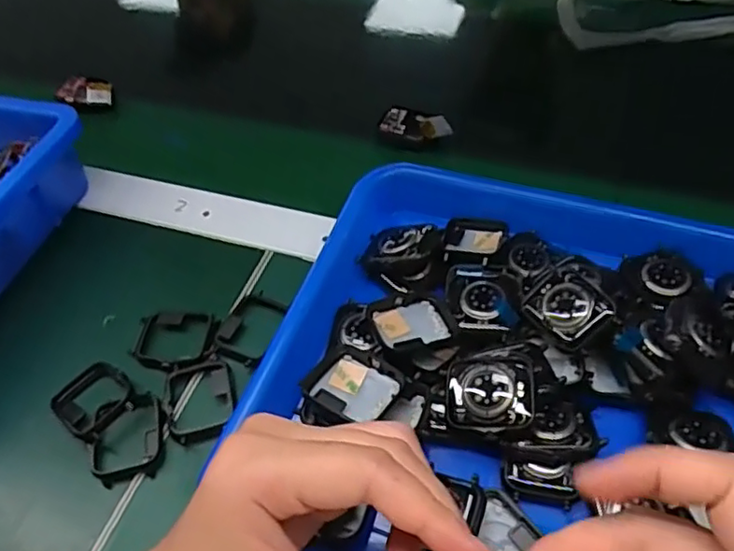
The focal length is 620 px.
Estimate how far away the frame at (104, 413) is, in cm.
33.7
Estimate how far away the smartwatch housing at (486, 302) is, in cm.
33.4
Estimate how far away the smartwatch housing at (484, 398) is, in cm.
28.9
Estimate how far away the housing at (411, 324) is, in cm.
32.0
